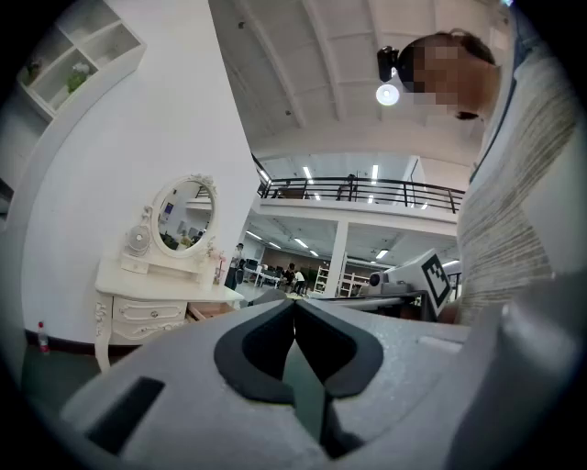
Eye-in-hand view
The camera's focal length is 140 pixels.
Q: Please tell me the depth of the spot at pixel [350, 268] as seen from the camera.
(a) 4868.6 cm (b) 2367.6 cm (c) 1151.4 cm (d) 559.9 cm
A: d
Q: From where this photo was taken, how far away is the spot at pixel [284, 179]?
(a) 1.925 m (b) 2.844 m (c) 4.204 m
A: c
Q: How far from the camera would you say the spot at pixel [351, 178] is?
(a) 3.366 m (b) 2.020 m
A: a
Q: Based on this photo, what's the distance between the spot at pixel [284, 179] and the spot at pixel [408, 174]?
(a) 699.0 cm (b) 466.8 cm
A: b
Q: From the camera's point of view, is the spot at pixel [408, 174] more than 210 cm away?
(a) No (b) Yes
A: b
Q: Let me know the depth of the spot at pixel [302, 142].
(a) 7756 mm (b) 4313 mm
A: b
